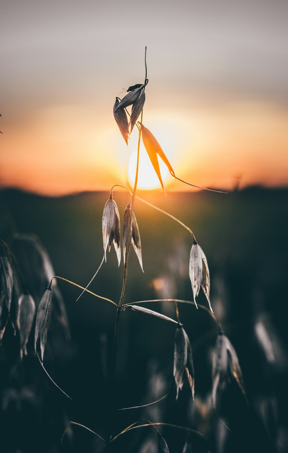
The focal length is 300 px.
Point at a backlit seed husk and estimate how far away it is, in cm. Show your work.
Pixel: (224, 367)
Edge pixels: (214, 407), (225, 335)
Size in the image = sqrt((225 - 214)**2 + (407 - 335)**2) = 73 px
Physical size ~ 2.5 cm
Distance = focal length * physical size / size in the image = 300 * 2.5 / 73 = 10.3 cm
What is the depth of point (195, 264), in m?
0.090
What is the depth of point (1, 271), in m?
0.100
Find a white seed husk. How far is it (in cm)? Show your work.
Pixel: (43, 321)
Edge pixels: (42, 360), (48, 289)
Size in the image = sqrt((48 - 42)**2 + (360 - 289)**2) = 71 px
Physical size ~ 2.1 cm
Distance = focal length * physical size / size in the image = 300 * 2.1 / 71 = 8.9 cm
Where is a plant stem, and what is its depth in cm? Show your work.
Pixel: (119, 306)
Edge pixels: (106, 444), (144, 88)
Size in the image = sqrt((144 - 106)**2 + (444 - 88)**2) = 358 px
Physical size ~ 10.0 cm
Distance = focal length * physical size / size in the image = 300 * 10.0 / 358 = 8.4 cm
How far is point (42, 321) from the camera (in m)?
0.090
